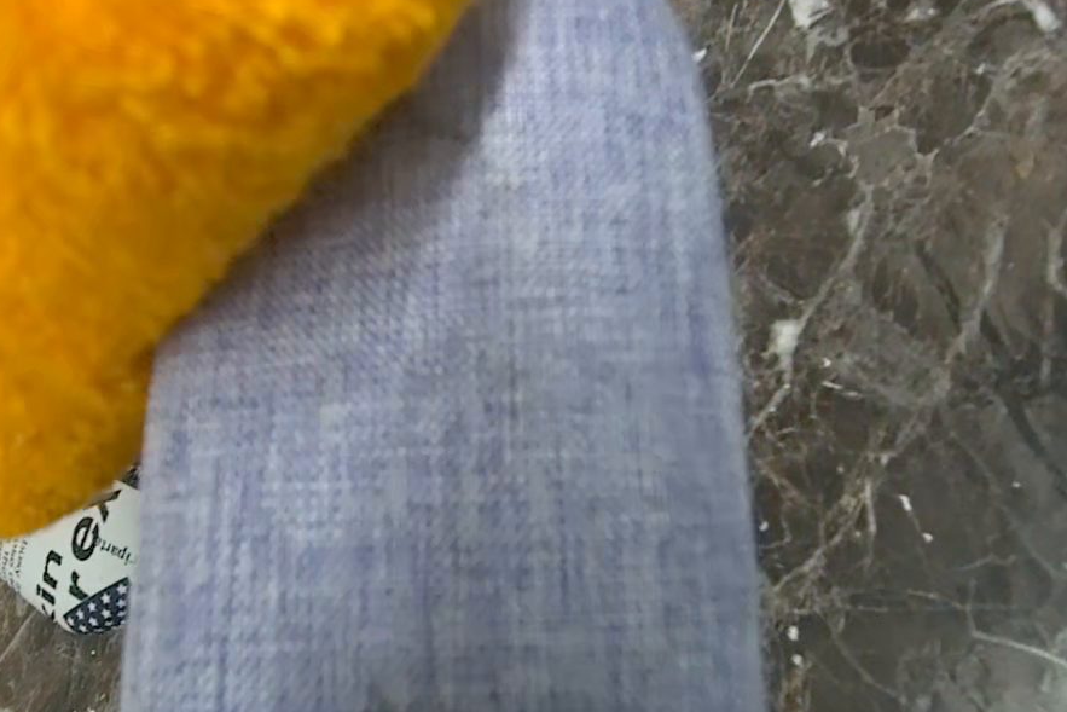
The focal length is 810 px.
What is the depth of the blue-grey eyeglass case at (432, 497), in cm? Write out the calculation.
Actual size ≈ 5.7 cm
Edges: (143, 497), (751, 497)
Size in the image = 751 − 143 = 608 px
Depth = focal length × actual size / size in the image = 810 × 5.7 / 608 = 7.6 cm
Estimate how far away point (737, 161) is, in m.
0.21
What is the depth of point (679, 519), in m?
0.07
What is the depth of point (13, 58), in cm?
6.2
